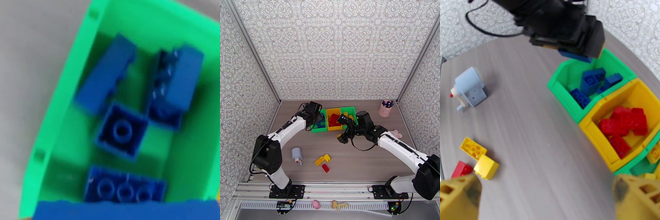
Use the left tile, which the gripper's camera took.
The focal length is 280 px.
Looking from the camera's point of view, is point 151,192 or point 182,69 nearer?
point 182,69

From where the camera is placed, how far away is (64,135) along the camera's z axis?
224 mm

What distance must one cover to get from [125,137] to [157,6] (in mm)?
94

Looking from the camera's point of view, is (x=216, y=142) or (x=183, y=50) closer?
(x=216, y=142)

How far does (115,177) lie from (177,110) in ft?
0.234

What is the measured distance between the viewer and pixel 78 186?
0.731 ft

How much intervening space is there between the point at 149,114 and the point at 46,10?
130 millimetres

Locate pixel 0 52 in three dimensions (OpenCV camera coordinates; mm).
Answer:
(-95, -49, 221)

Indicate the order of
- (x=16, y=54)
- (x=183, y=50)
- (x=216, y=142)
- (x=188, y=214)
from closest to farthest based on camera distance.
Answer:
(x=188, y=214) → (x=216, y=142) → (x=183, y=50) → (x=16, y=54)

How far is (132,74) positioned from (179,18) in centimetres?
7.6

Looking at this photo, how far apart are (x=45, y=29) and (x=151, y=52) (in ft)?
0.313

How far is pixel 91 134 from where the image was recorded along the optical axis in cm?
23.0

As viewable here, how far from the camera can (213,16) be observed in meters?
0.274

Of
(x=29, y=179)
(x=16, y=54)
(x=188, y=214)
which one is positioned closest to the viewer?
(x=188, y=214)

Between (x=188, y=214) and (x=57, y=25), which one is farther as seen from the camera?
(x=57, y=25)

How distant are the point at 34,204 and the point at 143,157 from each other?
11.0 centimetres

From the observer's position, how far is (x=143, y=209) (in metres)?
0.082

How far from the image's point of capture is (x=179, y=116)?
22.2 centimetres

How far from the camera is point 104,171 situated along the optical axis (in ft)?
0.682

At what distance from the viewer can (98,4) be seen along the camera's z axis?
0.162 metres

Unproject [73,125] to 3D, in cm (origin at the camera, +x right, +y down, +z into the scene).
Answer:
(-3.0, 1.2, 22.7)

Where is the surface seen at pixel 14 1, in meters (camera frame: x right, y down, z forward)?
(-0.089, -0.099, 0.227)

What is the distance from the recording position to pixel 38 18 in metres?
0.231
